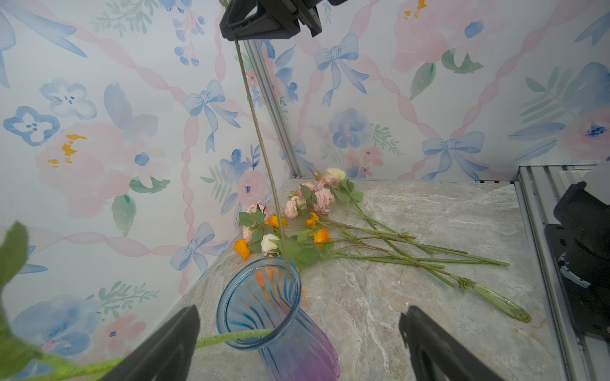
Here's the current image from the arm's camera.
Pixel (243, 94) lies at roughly 74 centimeters from the camera.
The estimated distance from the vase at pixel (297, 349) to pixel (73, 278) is 49 centimeters.
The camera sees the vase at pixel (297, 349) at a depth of 26 centimeters.
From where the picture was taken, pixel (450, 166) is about 64 centimeters away.
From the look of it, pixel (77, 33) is 42 centimeters from the camera.
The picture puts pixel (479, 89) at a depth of 51 centimeters.
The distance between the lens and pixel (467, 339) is 33 centimeters.
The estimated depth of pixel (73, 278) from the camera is 43 centimeters.
